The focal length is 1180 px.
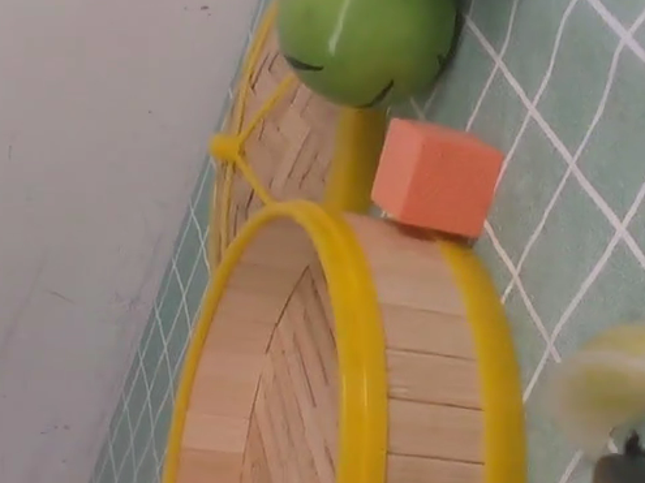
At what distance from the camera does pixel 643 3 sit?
1.279ft

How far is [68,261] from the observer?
0.89 metres

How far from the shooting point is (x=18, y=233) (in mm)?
868

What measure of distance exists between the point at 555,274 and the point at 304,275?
0.558 feet

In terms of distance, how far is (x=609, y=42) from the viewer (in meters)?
0.40

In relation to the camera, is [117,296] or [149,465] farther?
[117,296]

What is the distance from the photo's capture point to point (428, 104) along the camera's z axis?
528 millimetres

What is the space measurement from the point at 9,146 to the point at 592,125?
1.736 feet

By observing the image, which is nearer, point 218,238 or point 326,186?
point 326,186

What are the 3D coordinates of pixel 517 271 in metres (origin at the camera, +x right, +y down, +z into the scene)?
(0.072, 0.011, 0.436)

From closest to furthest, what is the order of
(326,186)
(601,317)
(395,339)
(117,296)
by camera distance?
(601,317) < (395,339) < (326,186) < (117,296)

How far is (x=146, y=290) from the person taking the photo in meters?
0.92

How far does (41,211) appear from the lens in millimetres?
864

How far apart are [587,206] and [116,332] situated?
0.60m

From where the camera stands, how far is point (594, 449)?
370 mm

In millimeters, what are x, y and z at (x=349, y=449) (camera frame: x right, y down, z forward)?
(9, 69, 387)

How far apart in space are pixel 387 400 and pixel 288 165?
0.786 feet

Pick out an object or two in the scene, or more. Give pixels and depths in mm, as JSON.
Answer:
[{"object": "steamer", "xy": [430, 441], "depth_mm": 399}]
